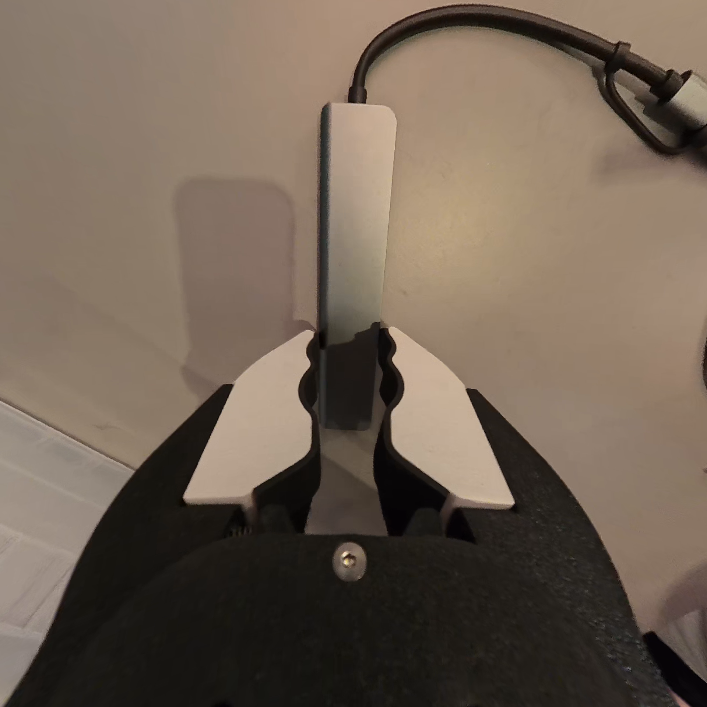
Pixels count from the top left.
<question>Distance of the grey connector seen at (685, 103) from the lens?
Options: 229 mm | 110 mm</question>
<answer>110 mm</answer>
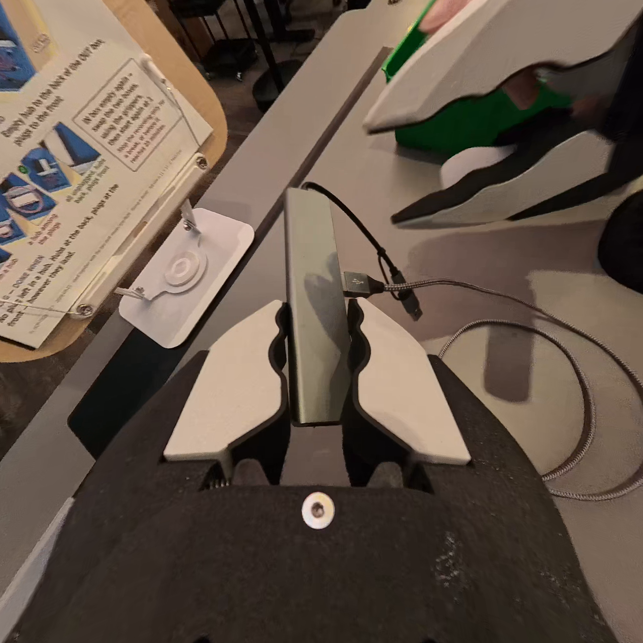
<question>Distance of the instruction sheet seen at (87, 167) from the lens?
Options: 244 mm | 531 mm | 51 mm | 112 mm</question>
<answer>244 mm</answer>
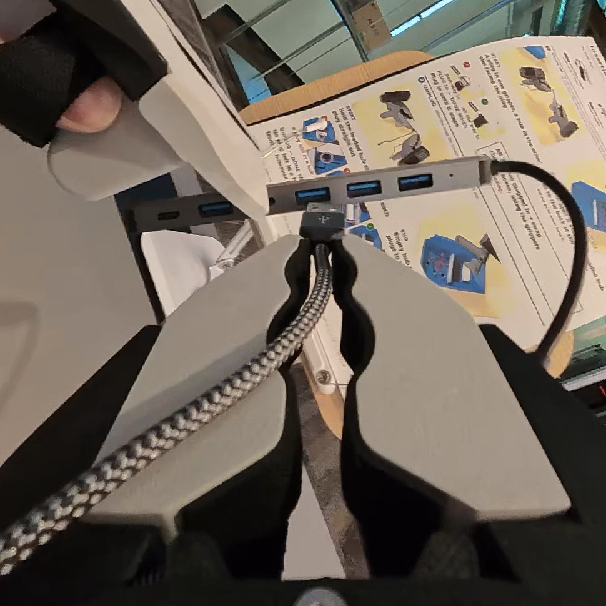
<question>Distance of the silver USB plug seen at (322, 220) from the lens?
Options: 25 mm | 45 mm | 144 mm | 80 mm</question>
<answer>144 mm</answer>
